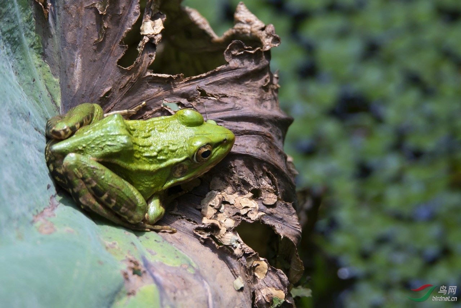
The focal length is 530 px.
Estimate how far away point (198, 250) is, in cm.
15.6
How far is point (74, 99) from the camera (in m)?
0.168
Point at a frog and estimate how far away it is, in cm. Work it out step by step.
Position in the image: (130, 159)
Edges: (47, 165), (228, 152)
Size in pixels = √((228 - 47)² + (165 - 152)²) = 181 px
Actual size ≈ 5.6 cm
Distance from the camera = focal length × actual size / size in pixels = 530 × 5.6 / 181 = 16.4 cm
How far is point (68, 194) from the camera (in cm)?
15.5
